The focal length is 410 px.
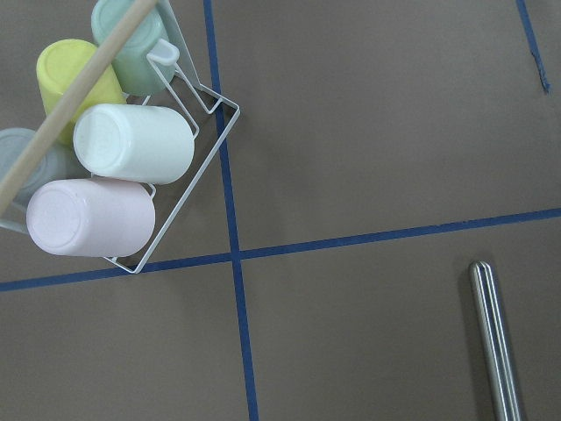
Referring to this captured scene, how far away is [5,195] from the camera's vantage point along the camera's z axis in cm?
30.3

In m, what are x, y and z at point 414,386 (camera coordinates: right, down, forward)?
(0.142, 0.185, 0.435)

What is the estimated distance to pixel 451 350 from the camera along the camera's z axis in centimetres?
44.1

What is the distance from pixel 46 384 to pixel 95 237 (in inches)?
9.09

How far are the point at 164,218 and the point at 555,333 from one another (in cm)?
45.3

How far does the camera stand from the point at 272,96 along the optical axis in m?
0.496

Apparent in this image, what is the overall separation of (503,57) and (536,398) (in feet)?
1.305

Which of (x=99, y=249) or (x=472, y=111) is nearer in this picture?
(x=99, y=249)

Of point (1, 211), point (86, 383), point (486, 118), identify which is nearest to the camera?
point (1, 211)

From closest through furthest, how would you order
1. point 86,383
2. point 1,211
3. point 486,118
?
point 1,211 < point 86,383 < point 486,118

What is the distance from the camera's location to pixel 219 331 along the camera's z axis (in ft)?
1.464

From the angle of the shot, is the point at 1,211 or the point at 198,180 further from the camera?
the point at 198,180

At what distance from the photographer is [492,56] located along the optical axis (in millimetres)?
505

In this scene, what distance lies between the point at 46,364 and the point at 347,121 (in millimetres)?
435

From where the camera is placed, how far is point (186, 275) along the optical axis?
45.7cm

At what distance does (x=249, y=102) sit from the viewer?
495 millimetres

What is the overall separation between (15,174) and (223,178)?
219 millimetres

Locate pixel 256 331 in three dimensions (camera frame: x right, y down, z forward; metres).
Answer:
(-0.027, 0.130, 0.446)

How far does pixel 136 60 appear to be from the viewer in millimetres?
347

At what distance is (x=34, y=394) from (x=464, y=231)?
0.505 metres

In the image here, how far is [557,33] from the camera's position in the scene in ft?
1.674

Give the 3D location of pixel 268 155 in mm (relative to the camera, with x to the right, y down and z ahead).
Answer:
(-15, -68, 482)

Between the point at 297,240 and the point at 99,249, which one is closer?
the point at 99,249
